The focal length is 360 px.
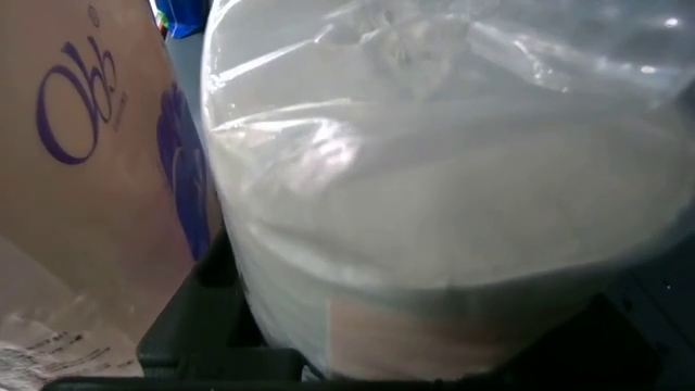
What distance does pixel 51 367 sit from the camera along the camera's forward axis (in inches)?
4.49

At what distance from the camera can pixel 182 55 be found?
1.333 ft

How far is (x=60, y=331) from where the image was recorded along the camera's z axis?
0.344 feet

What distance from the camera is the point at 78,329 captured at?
108 mm

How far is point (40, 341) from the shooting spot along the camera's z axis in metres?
0.104

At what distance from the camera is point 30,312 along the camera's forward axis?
9.5cm
